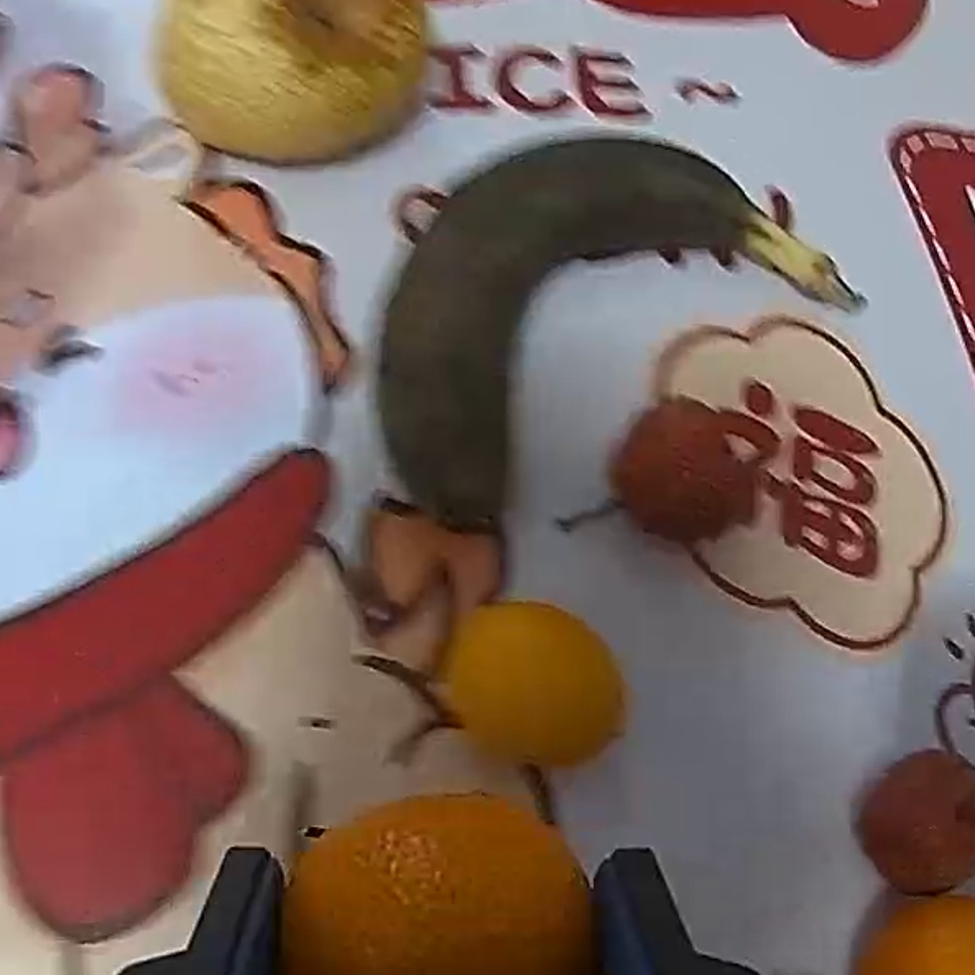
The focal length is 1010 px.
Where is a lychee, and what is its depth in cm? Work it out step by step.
Pixel: (678, 474)
Opposite edges: (614, 452), (758, 492)
Span in pixels = sqrt((758 - 614)^2 + (492 - 452)^2) = 149 px
True span: about 3.3 cm
Distance = focal length * true span / span in pixels = 1010 * 3.3 / 149 = 22.4 cm
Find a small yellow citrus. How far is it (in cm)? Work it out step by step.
Pixel: (533, 684)
Opposite edges: (440, 660), (626, 711)
Span in pixels = sqrt((626 - 440)^2 + (711 - 660)^2) = 193 px
True span: about 3.8 cm
Distance = focal length * true span / span in pixels = 1010 * 3.8 / 193 = 19.9 cm
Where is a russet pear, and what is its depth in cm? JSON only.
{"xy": [295, 38], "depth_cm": 21.0}
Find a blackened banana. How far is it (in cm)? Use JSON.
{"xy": [480, 318], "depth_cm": 21.6}
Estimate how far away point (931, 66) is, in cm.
30.2
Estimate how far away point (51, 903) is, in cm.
19.5
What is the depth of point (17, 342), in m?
0.23
